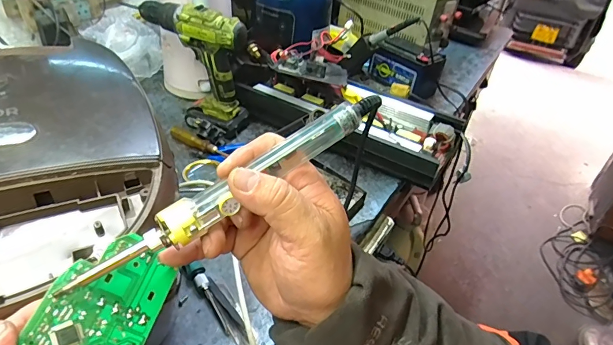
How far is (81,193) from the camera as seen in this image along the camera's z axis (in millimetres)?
298

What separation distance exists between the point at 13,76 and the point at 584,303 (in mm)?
1905

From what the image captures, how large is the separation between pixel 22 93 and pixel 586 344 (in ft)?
5.19

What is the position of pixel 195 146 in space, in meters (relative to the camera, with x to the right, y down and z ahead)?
(-0.197, -0.047, 0.727)

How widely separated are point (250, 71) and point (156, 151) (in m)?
0.53

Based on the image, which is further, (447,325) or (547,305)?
(547,305)

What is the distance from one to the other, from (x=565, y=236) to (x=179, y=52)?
1911 millimetres

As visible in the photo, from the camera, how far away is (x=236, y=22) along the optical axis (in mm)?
651

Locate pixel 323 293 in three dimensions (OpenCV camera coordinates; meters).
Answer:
(0.011, 0.076, 0.254)

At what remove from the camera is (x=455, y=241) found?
67.74 inches

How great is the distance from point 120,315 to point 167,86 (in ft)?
2.37

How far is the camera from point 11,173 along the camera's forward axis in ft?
0.91

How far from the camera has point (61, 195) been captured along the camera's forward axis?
11.54 inches

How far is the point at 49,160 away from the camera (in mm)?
290

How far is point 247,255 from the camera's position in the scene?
0.980ft

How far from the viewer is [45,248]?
27.8 centimetres

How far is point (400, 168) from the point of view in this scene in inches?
27.44

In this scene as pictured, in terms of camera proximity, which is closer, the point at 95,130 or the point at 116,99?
the point at 95,130

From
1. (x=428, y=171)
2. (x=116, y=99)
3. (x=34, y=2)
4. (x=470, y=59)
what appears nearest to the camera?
(x=116, y=99)

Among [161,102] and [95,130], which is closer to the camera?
[95,130]

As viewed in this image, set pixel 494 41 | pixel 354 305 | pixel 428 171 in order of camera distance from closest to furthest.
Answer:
pixel 354 305
pixel 428 171
pixel 494 41

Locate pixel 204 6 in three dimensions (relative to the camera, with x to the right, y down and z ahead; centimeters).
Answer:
(-16.8, -27.4, 66.9)

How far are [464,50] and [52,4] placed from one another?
1124mm
